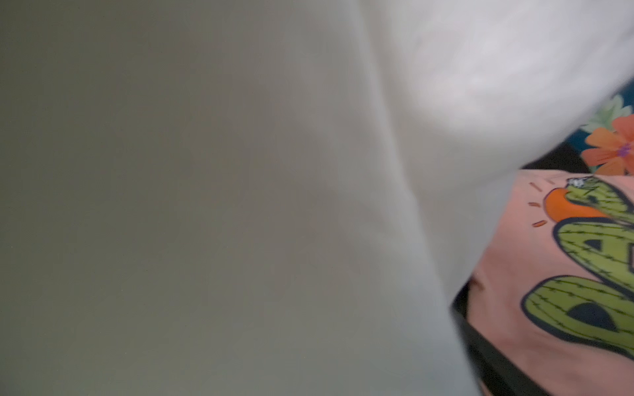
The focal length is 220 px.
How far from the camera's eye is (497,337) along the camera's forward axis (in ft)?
0.584

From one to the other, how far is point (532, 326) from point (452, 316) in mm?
166

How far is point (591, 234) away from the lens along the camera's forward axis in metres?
0.207

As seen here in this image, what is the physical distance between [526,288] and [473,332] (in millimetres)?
188

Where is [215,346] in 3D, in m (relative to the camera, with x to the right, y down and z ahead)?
(-0.043, 0.055, 0.083)

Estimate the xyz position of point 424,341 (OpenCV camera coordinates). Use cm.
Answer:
(3.0, 4.5, 7.0)

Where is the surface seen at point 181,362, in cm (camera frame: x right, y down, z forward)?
(-4.5, 4.8, 6.6)

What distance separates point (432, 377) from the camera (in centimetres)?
7.7

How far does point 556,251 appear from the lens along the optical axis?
0.208 m

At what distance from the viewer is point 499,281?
20.5 centimetres

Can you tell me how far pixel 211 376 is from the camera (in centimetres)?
8.1

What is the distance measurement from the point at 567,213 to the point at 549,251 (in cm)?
5.1

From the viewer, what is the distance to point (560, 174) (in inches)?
10.20

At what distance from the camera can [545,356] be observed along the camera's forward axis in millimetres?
160

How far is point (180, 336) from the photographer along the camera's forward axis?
0.306ft
